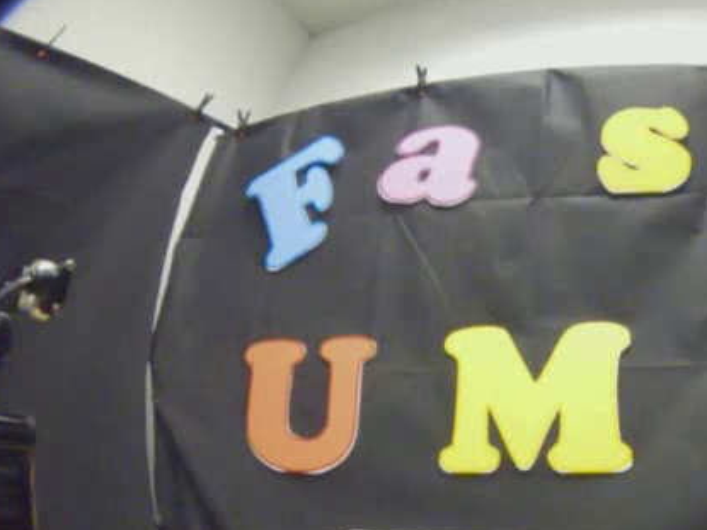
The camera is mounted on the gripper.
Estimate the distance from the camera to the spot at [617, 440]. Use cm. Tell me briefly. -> Its depth is about 74.7 cm.
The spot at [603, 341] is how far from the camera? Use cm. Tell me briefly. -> Estimated at 84.1 cm.
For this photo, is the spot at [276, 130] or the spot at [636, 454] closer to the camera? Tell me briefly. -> The spot at [636, 454] is in front.
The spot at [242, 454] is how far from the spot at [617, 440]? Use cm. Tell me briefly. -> Close to 77.3 cm.
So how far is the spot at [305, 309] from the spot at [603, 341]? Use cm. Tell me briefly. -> My estimate is 61.9 cm.
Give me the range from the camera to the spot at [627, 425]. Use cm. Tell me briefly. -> Roughly 75.1 cm.
